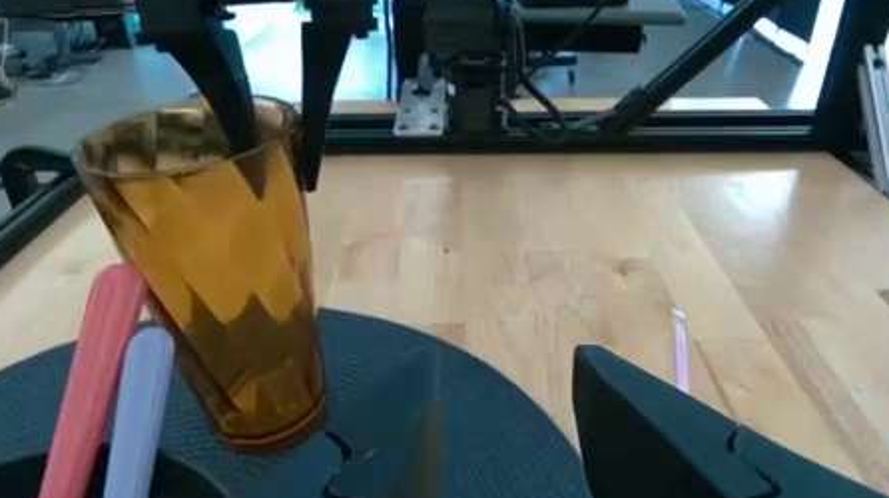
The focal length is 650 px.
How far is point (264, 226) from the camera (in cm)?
26.6
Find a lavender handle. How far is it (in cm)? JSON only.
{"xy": [150, 349], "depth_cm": 23.0}
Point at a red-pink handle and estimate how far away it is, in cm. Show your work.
Location: (114, 301)
Edge pixels: (66, 383), (114, 395)
Size in pixels = √((114 - 66)² + (395 - 383)²) = 49 px
Real size ≈ 1.8 cm
Distance = focal length × real size / size in pixels = 650 × 1.8 / 49 = 23.9 cm
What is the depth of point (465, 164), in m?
0.63
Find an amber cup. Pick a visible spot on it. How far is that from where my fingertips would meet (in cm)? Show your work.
Where the fingertips would meet: at (501, 368), depth ≈ 11.0 cm
Amber cup: at (200, 206), depth ≈ 24.5 cm
Forward = object depth - fingertip depth = 24.5 - 11.0 = 13.5 cm
Right of the fingertips ≈ -10.2 cm
Down from the fingertips ≈ -3.8 cm
Distance = √(forward² + right² + down²) = √(13.5² + (-10.2)² + (-3.8)²) = 17.3 cm
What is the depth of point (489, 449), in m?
0.32
